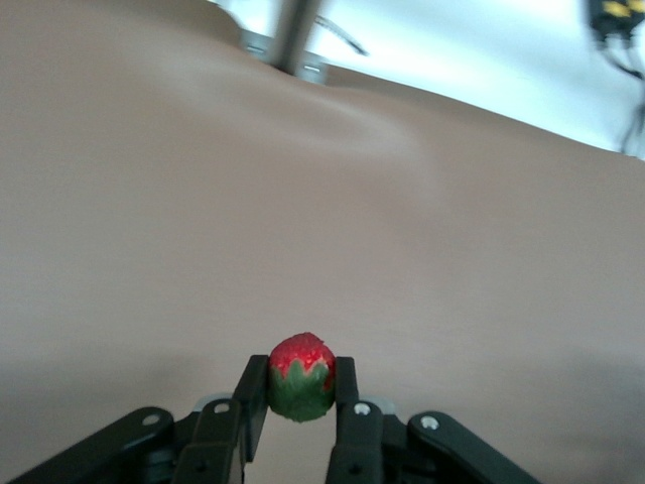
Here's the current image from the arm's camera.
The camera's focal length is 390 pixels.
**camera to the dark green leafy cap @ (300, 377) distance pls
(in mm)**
About 139 mm.

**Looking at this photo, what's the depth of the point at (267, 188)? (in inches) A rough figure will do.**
About 14 in.

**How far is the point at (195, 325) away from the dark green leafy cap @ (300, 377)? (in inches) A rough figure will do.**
About 7 in.

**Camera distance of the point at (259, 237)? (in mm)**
About 338 mm.

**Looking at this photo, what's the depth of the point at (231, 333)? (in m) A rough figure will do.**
About 0.31 m.

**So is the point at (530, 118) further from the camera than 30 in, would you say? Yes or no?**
No.

